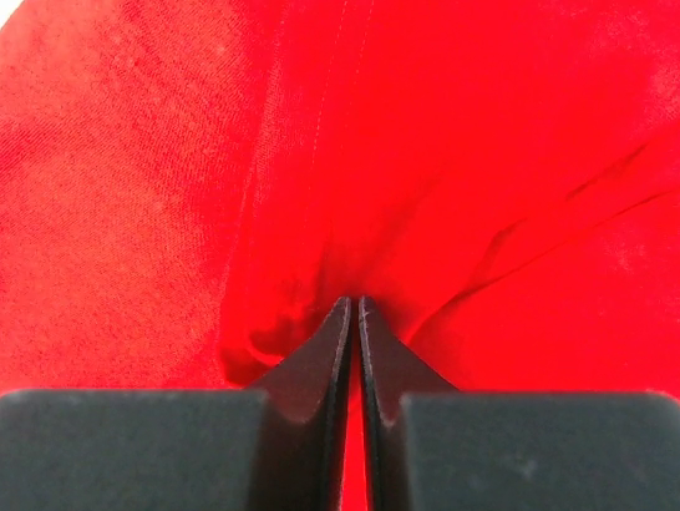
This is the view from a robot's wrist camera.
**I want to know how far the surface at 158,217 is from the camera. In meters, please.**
0.150

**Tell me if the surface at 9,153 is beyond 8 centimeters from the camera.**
yes

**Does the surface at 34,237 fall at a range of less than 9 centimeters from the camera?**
no

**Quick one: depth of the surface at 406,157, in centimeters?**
13.0

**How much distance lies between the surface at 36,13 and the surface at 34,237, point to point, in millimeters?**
67

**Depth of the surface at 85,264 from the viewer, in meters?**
0.160

